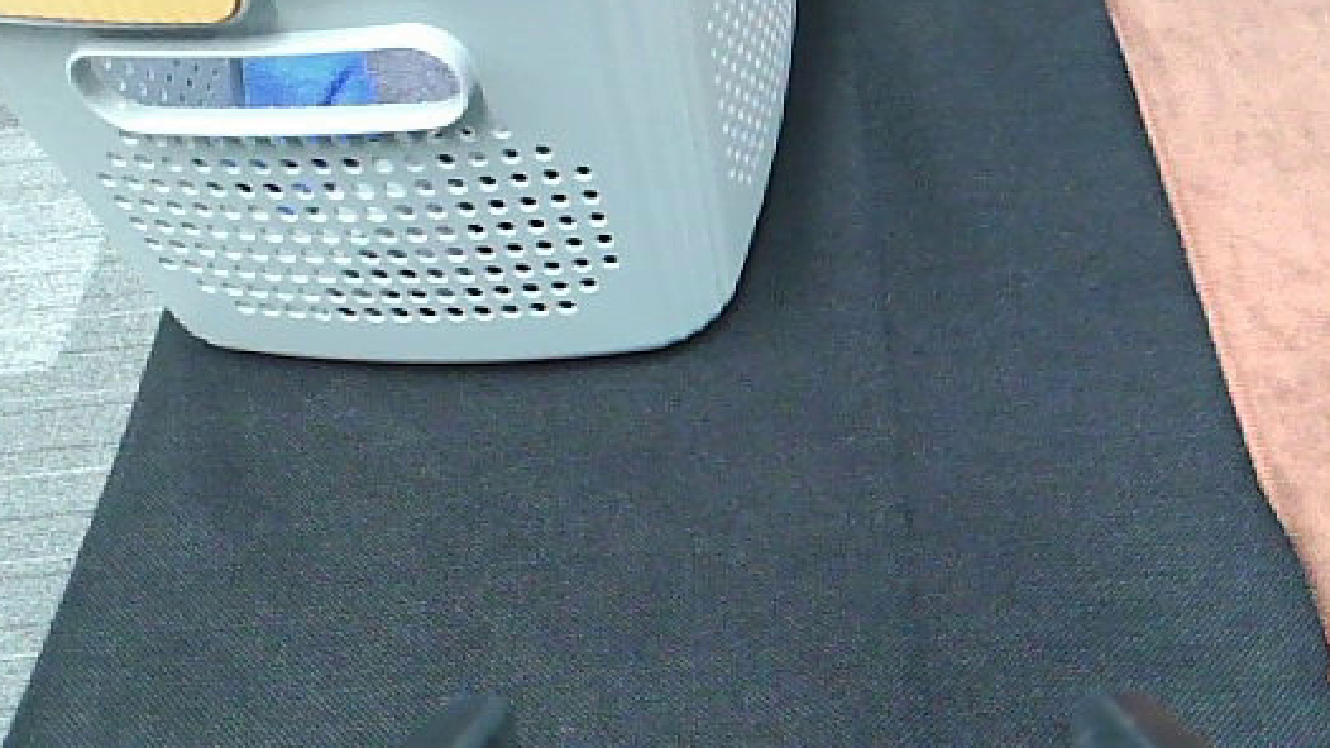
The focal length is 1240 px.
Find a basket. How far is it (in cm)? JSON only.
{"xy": [461, 160], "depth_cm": 37.9}
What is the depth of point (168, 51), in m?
0.350
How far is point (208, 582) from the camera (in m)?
0.414
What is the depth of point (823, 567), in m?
0.399
